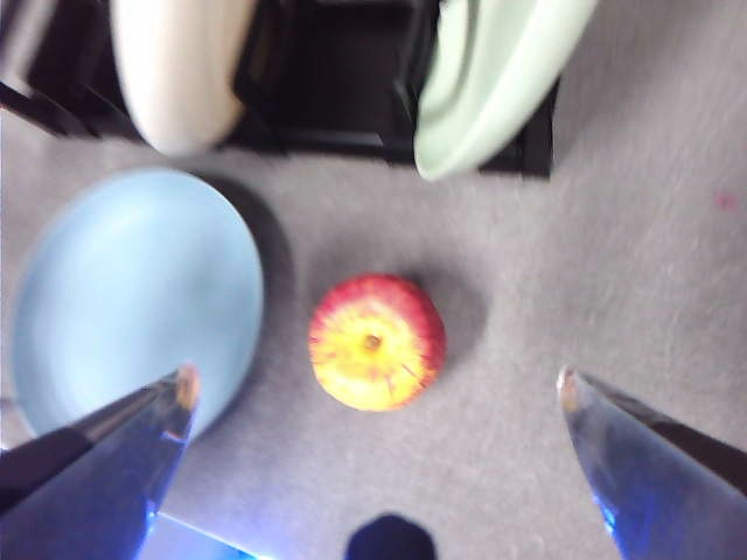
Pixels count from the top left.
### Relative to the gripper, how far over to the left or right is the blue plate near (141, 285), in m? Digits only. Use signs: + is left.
0.171

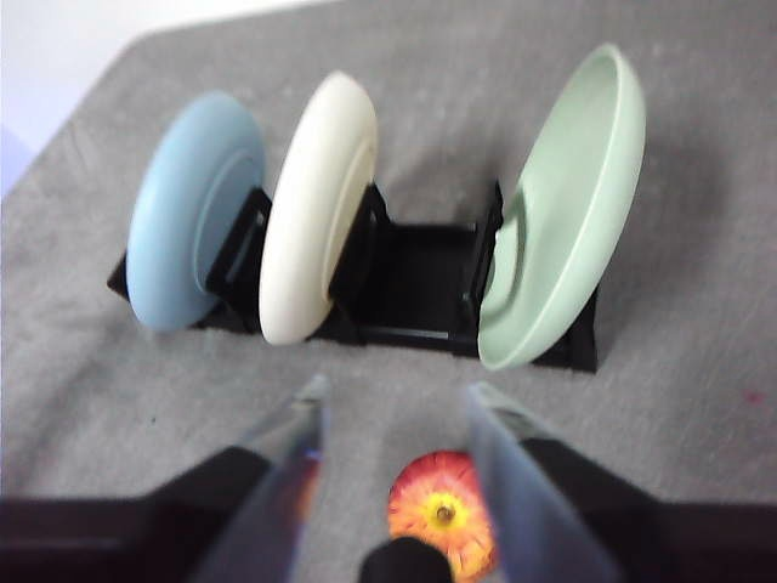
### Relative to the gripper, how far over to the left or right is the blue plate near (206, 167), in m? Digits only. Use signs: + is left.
0.133

